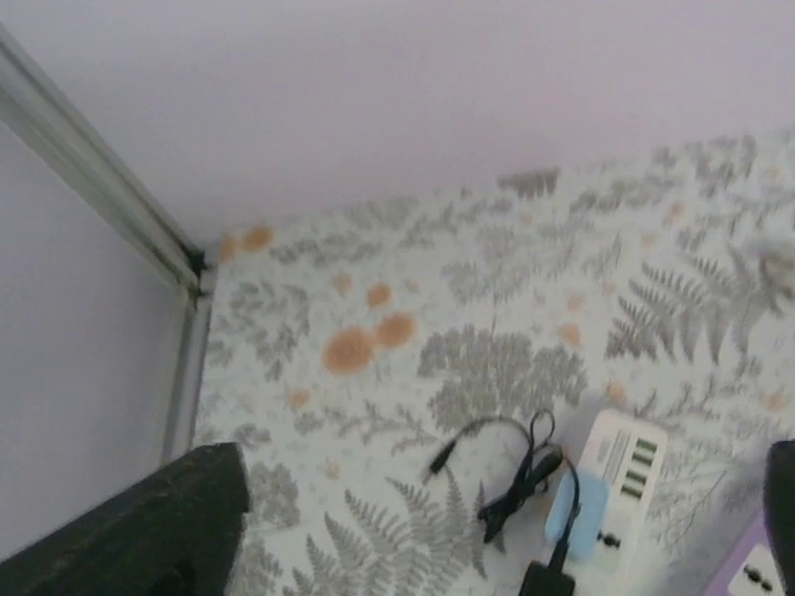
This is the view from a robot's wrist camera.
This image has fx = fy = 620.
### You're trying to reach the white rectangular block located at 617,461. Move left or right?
right

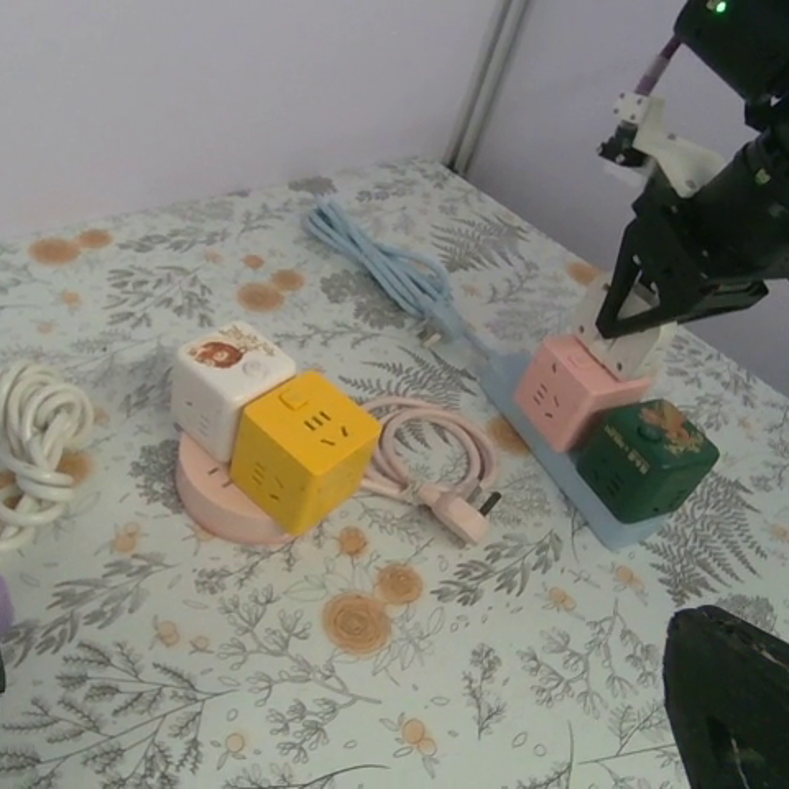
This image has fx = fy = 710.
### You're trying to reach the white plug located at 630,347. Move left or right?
right

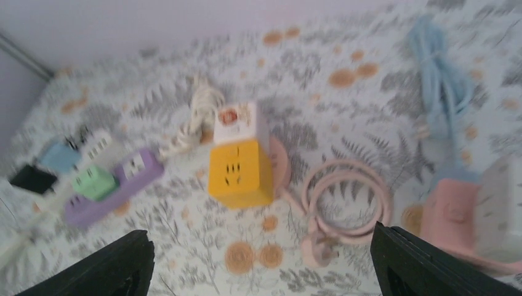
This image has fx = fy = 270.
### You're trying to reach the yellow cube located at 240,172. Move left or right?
left

